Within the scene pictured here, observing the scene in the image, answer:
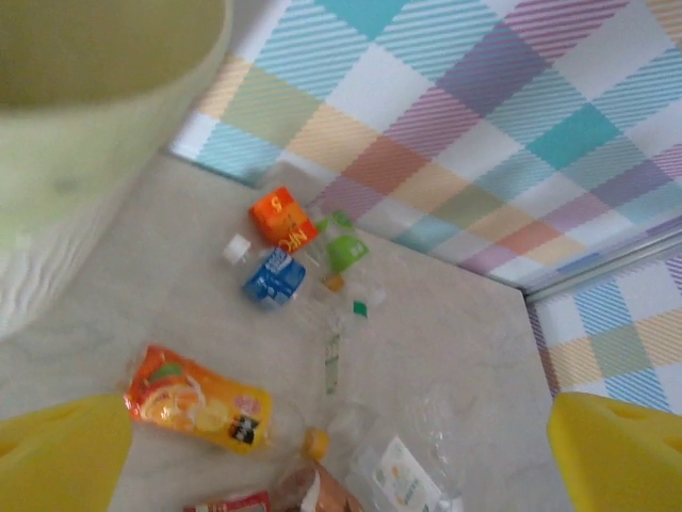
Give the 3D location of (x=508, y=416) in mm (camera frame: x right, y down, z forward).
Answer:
(292, 267, 697)

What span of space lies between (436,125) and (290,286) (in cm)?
26.4

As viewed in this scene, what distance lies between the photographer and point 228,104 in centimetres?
46.6

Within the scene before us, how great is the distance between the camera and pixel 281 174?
0.568m

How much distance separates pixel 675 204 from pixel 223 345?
2.466 ft

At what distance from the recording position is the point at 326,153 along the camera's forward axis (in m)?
0.540

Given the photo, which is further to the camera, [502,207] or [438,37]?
[502,207]

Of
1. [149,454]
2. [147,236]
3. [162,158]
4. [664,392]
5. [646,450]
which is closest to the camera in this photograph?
[646,450]

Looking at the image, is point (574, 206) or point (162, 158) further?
point (574, 206)

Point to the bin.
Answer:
(97,96)

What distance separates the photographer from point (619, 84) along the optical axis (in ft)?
1.551

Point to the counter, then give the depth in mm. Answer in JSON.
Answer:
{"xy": [480, 351], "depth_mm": 728}

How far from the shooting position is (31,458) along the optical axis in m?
0.065

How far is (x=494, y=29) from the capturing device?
1.338 ft

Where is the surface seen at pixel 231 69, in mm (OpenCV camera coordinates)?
(-106, -193, 429)

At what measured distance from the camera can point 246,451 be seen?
1.233ft

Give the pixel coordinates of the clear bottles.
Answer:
(426, 432)

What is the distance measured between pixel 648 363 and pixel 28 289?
0.923 meters

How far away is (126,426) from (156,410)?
10.91 inches

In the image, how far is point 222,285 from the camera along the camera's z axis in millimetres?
482
